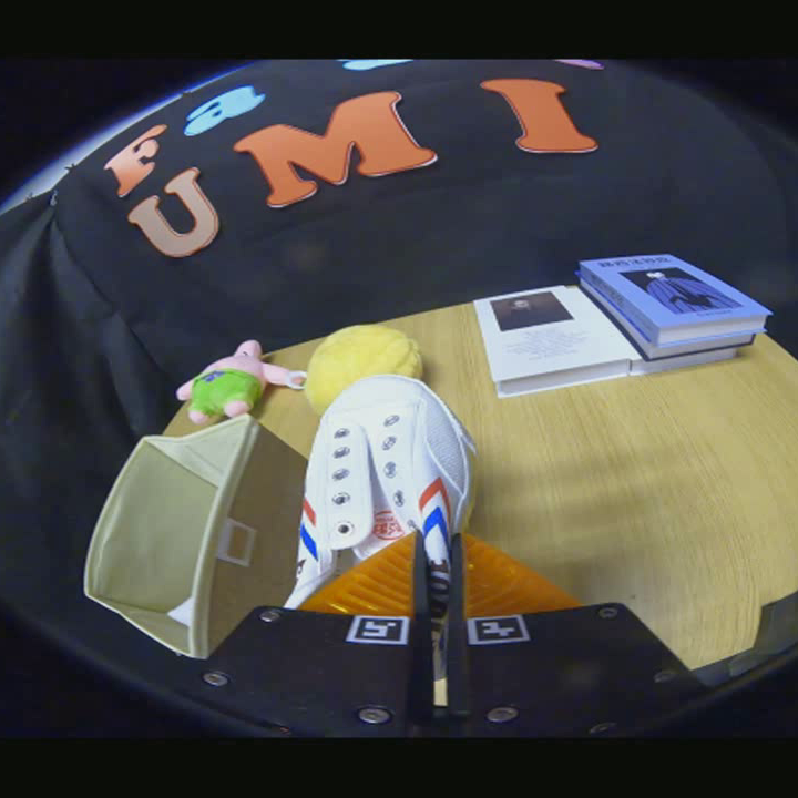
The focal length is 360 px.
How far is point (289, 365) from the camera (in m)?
0.641
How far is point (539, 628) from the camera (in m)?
0.068
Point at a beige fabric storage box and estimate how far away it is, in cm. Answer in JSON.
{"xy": [187, 532], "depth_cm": 29.7}
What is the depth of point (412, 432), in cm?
16.5
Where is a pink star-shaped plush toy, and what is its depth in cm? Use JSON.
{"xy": [234, 382], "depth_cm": 50.2}
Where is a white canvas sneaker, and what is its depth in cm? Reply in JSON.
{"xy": [387, 466], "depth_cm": 15.8}
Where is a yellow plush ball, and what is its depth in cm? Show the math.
Pixel: (365, 360)
Edges: (306, 380), (415, 341)
Size in pixels = √((415 - 306)² + (380 - 341)²) = 116 px
True size ≈ 14.1 cm
Distance = focal length × true size / size in pixels = 360 × 14.1 / 116 = 43.8 cm
